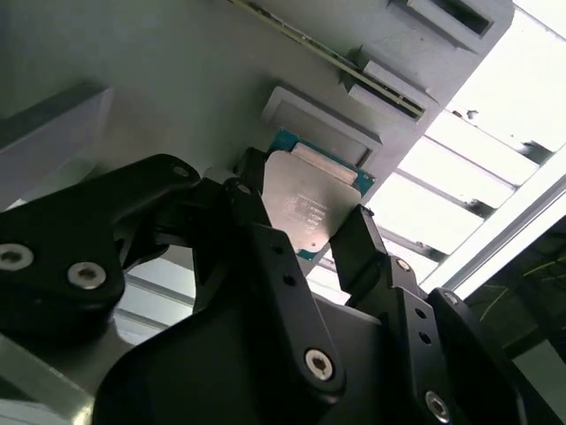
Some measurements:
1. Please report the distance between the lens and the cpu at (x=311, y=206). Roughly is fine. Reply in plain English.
Roughly 15 cm from the viewpoint.
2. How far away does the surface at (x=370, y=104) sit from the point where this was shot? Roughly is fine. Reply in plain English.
About 14 cm.
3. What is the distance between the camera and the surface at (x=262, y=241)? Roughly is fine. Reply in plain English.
It's 9 cm away.
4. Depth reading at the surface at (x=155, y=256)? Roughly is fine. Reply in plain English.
It's about 10 cm away.
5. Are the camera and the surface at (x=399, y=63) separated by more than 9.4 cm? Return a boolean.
true
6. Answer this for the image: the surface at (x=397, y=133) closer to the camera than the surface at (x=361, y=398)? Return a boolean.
false
